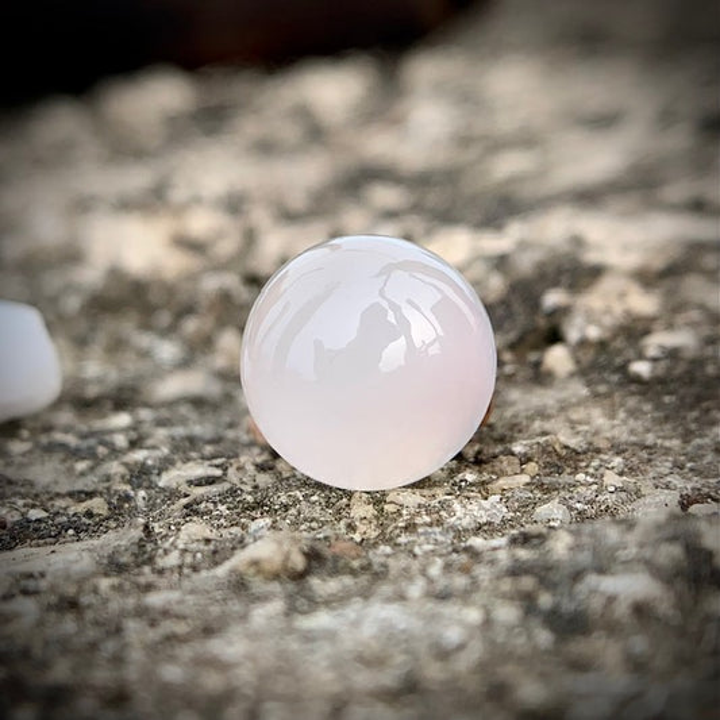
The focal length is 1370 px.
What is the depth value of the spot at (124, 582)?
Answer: 8.3 cm
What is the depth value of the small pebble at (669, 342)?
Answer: 10.3 cm
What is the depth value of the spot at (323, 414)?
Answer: 8.3 cm
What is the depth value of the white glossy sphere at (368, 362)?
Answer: 8.2 cm
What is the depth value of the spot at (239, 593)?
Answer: 8.1 cm
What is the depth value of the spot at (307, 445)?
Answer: 8.5 cm
